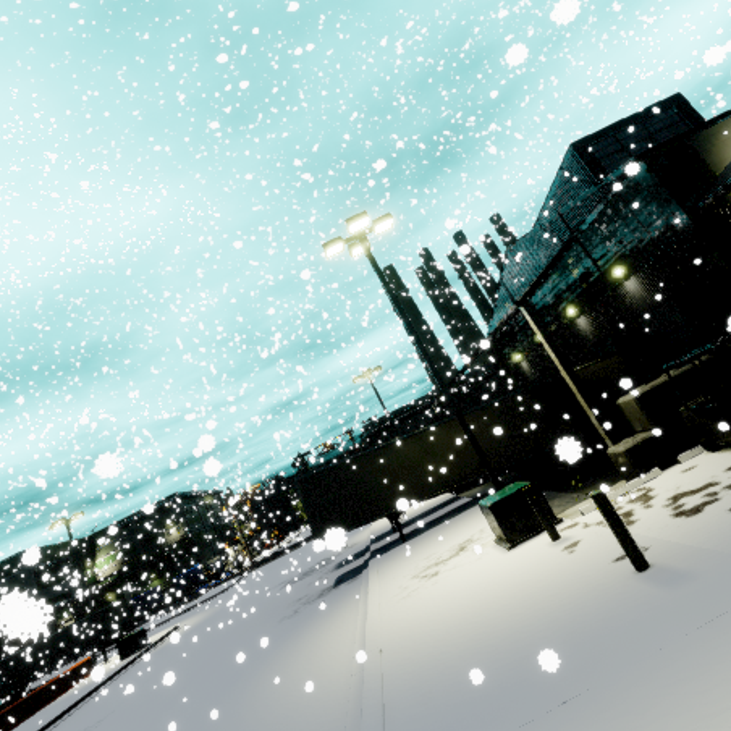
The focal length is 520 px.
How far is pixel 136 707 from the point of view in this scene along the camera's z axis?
59.9 feet

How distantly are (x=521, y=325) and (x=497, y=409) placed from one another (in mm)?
10853

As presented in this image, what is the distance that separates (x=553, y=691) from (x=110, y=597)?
84942mm

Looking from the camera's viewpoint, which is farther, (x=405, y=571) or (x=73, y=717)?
(x=73, y=717)

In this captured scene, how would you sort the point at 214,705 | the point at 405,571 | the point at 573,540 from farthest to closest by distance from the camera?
1. the point at 405,571
2. the point at 214,705
3. the point at 573,540

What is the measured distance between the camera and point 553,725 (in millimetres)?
5613

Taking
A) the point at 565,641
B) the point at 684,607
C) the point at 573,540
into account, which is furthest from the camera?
the point at 573,540

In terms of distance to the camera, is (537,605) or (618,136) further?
(618,136)

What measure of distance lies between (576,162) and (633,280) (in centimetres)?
513

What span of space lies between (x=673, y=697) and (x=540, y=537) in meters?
7.66

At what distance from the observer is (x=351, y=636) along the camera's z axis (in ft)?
44.6

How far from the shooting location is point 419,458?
22955mm

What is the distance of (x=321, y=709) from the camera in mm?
9926

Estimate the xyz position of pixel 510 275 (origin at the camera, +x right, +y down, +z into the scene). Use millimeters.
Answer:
(8327, -5379, 30311)

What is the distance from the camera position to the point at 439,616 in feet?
35.1

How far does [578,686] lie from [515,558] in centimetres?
609

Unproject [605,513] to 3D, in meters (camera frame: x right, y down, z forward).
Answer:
(3.54, 2.14, 8.26)

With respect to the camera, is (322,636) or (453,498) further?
(453,498)

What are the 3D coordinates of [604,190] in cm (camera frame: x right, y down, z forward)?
(874, -657, 1912)

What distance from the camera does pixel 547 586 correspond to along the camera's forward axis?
9409mm

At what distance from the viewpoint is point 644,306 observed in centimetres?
2057

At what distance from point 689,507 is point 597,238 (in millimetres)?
13615

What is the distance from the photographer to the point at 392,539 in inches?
999
